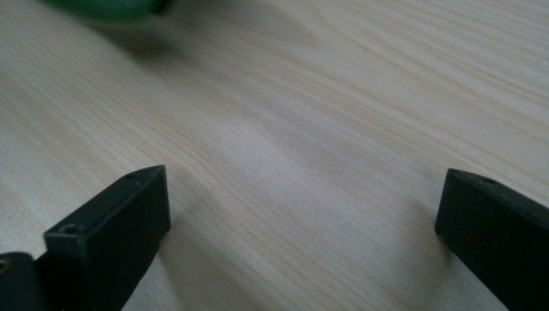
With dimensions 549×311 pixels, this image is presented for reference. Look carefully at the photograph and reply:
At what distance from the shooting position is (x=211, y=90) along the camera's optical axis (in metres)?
0.125

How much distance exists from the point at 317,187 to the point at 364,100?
4.6 centimetres

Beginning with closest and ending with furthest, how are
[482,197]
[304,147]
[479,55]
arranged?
[482,197]
[304,147]
[479,55]

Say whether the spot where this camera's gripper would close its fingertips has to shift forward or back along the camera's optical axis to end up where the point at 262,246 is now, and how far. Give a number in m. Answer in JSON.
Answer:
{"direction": "back", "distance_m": 0.017}

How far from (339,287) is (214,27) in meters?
0.131

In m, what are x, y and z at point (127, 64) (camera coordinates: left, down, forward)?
(0.070, -0.043, 0.133)

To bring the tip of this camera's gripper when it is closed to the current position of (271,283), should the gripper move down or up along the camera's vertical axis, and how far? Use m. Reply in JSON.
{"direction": "down", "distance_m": 0.034}

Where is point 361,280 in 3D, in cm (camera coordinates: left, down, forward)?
(-2.8, 4.0, 9.0)

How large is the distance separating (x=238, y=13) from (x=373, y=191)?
114 millimetres

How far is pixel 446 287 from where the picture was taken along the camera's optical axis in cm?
8.9

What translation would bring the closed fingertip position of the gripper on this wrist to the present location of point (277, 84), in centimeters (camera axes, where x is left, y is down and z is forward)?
(0.7, -3.8, 1.4)

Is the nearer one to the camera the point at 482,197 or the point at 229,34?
the point at 482,197

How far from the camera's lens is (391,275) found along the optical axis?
0.298 feet

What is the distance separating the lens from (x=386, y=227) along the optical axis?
9.8 centimetres

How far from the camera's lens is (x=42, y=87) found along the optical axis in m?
0.126

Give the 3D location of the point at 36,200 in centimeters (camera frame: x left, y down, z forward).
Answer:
(8.7, 1.6, 10.2)

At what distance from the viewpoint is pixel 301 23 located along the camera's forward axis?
146 mm

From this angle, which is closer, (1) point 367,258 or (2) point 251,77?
(1) point 367,258

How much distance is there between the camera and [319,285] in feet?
0.294

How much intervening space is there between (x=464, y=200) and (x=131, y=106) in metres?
0.125

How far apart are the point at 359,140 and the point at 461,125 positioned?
45 millimetres

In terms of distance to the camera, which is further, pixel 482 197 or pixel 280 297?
pixel 280 297

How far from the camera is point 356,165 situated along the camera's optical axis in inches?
4.29

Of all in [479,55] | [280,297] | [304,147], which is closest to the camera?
[280,297]

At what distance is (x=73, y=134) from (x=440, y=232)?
0.474ft

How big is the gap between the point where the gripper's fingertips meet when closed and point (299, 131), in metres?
0.017

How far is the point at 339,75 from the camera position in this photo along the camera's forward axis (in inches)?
5.09
